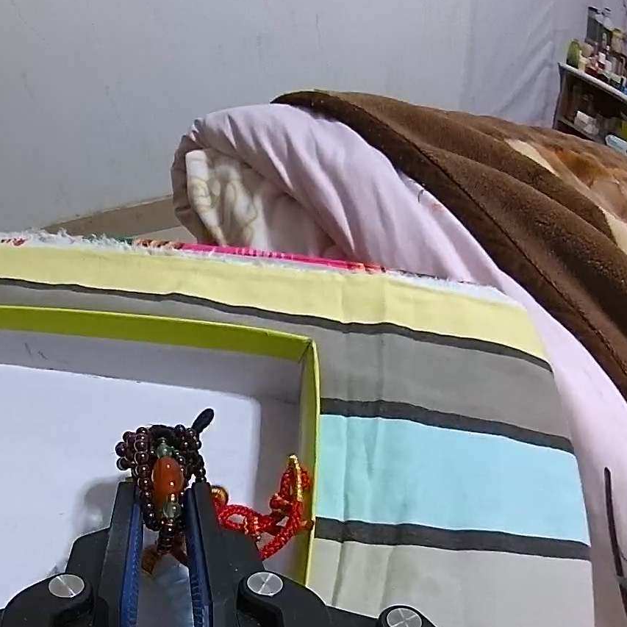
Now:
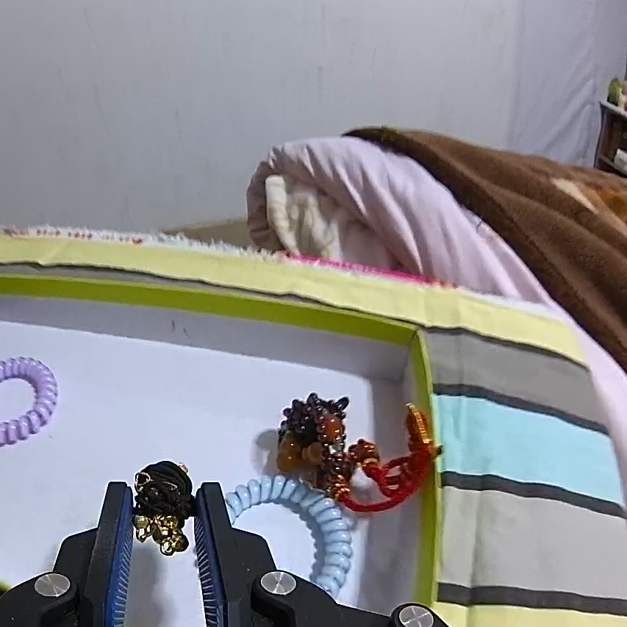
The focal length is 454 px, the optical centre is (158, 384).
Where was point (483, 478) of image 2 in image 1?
[398, 529]
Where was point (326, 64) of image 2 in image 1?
[265, 32]
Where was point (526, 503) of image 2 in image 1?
[455, 559]
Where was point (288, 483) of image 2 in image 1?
hidden
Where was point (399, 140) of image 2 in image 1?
[331, 103]
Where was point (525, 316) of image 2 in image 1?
[471, 303]
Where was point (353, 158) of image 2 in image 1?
[277, 126]
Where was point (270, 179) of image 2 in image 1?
[190, 154]
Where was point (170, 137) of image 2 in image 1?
[102, 116]
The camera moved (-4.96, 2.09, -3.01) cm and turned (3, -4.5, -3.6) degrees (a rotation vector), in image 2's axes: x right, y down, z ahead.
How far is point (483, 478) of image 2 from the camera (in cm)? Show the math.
Match in image 1: (398, 529)
Lens distortion: too large to triangulate
Estimated depth: about 15.3 cm
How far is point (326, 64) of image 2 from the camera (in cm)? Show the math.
Match in image 1: (265, 32)
Lens distortion: too large to triangulate
Estimated depth: about 92.7 cm
